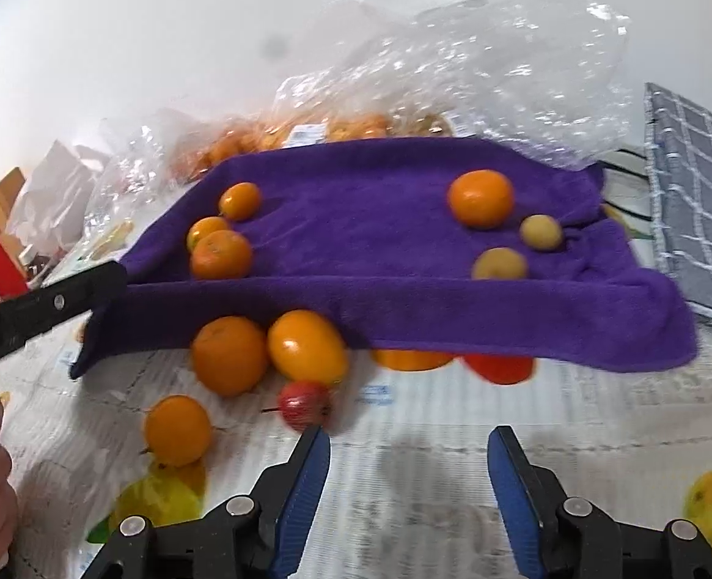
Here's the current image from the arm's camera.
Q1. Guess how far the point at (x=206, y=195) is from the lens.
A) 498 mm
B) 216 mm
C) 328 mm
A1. C

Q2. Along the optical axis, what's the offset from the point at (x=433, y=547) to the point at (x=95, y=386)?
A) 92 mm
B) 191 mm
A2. A

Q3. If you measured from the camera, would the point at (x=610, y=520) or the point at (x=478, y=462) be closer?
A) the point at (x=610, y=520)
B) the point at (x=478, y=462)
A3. A

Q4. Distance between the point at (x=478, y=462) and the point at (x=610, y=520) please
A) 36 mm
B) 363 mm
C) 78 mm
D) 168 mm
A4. C

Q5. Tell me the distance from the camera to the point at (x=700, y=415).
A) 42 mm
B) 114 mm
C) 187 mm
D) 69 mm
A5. B

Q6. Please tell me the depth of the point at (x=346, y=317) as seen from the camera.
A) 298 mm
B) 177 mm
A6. B

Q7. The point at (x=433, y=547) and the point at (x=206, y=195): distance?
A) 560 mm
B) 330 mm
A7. B

